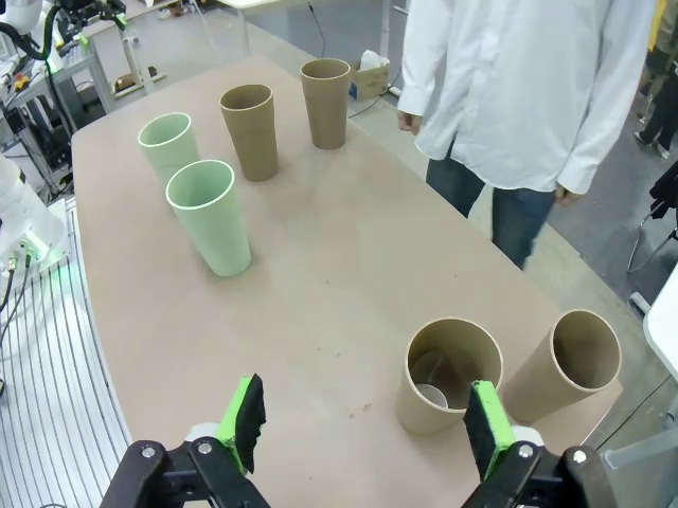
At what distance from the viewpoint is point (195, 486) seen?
85 mm

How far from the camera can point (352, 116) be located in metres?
2.339

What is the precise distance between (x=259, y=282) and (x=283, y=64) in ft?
9.622

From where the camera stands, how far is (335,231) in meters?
0.594

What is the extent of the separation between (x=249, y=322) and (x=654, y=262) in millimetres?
2211

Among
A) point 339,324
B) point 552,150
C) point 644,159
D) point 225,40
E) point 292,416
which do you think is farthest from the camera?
point 225,40

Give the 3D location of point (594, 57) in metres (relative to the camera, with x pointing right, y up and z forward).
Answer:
(0.418, 0.344, 0.449)

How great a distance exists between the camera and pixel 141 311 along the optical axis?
51.5 centimetres

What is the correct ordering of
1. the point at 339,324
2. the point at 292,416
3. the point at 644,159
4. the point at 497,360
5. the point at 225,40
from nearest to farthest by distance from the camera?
the point at 497,360, the point at 292,416, the point at 339,324, the point at 644,159, the point at 225,40

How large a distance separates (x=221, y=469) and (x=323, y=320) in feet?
1.395

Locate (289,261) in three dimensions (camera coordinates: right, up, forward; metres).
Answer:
(-0.074, 0.009, 0.562)

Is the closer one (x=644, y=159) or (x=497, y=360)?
(x=497, y=360)

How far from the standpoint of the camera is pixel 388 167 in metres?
0.681

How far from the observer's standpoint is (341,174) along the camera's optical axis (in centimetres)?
67.1

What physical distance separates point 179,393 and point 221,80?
826 millimetres

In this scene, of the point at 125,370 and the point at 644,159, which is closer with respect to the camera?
the point at 125,370

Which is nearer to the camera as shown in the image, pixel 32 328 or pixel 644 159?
pixel 32 328

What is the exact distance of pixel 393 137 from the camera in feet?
7.227

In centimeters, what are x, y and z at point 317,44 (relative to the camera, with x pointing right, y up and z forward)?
(-19.8, 202.4, 302.3)

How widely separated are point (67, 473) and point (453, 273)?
0.750 metres

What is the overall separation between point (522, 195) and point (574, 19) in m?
0.395

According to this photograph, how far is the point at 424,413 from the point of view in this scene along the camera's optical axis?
31.7cm

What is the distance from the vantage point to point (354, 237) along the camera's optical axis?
1.921 feet
